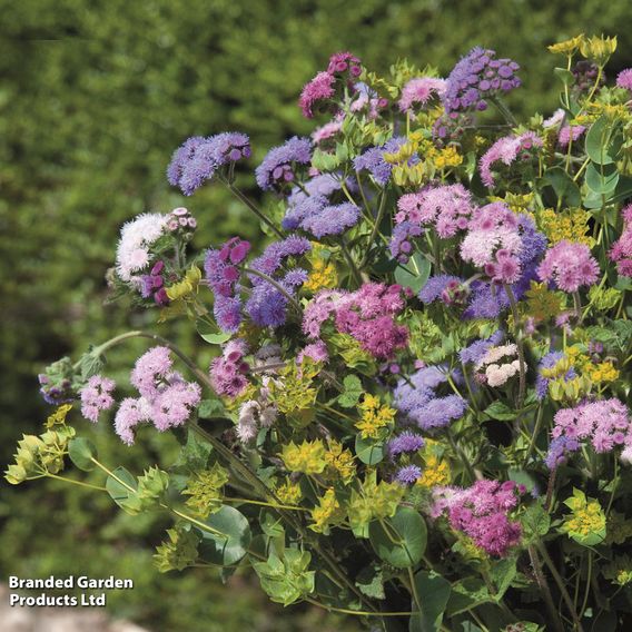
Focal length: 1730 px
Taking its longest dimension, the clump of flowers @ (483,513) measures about 0.057 m.
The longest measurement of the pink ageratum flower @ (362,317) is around 0.064 m.
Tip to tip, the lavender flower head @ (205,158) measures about 0.061 m.
